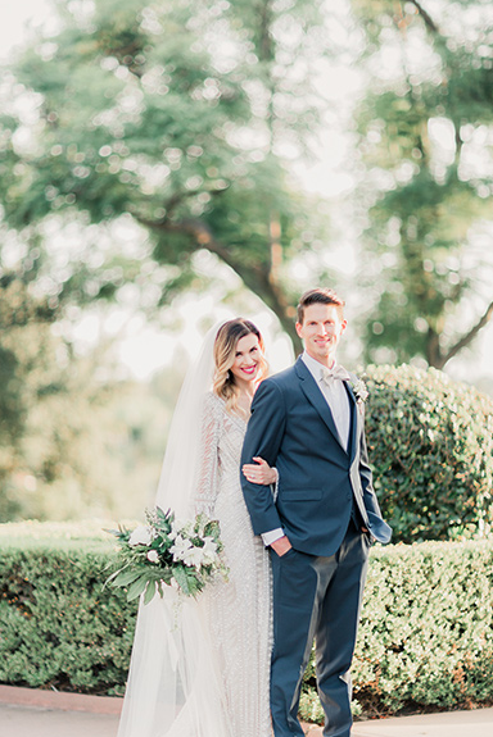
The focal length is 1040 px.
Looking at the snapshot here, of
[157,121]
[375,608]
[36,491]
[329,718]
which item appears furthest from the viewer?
[36,491]

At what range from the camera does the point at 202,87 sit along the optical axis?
19.4 m

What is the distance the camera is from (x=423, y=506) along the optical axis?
753cm

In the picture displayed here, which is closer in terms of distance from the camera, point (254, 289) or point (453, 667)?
point (453, 667)

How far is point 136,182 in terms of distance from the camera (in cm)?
1933

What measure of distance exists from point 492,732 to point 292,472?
2.33 metres

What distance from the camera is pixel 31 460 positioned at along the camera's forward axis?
28.6m

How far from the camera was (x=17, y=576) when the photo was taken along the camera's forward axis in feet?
24.3

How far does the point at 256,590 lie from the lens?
5.03m

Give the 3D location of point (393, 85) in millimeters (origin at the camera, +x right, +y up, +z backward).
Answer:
(2930, 5653, -20926)

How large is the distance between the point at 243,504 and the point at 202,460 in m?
0.30

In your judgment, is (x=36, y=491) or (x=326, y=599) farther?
(x=36, y=491)

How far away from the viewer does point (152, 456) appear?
50.7m

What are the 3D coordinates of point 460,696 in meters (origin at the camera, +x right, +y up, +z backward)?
(1.41, -2.16, -6.77)

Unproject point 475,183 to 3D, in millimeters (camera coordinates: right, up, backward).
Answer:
(4403, 3549, -20120)

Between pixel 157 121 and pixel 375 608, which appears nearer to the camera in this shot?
pixel 375 608

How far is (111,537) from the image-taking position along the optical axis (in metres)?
8.37

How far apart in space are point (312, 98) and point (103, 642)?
592 inches

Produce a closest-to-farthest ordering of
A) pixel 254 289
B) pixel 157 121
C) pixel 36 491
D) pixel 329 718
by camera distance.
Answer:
pixel 329 718 → pixel 157 121 → pixel 254 289 → pixel 36 491

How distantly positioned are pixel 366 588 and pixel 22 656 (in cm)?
264

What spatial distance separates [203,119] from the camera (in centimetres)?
1829

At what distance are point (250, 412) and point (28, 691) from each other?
3.32 m

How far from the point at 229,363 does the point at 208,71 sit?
591 inches
